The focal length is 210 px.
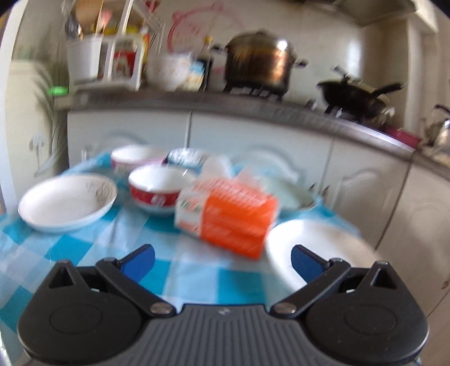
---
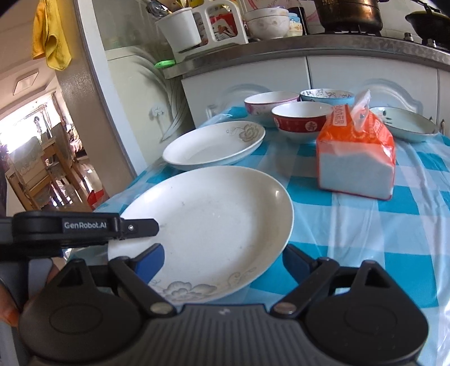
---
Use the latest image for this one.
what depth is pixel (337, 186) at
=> 199 mm
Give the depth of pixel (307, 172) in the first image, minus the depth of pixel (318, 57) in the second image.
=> 163 mm
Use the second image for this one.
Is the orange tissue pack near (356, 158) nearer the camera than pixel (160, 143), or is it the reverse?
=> the orange tissue pack near (356, 158)
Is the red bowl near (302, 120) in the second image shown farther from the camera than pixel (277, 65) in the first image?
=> no
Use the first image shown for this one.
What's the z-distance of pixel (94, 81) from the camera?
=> 416 mm
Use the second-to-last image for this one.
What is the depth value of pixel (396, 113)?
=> 740 mm
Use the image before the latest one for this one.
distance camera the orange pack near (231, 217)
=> 240 mm
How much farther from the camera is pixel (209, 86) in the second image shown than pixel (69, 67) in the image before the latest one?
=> 195 mm
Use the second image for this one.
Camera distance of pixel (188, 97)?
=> 593 mm
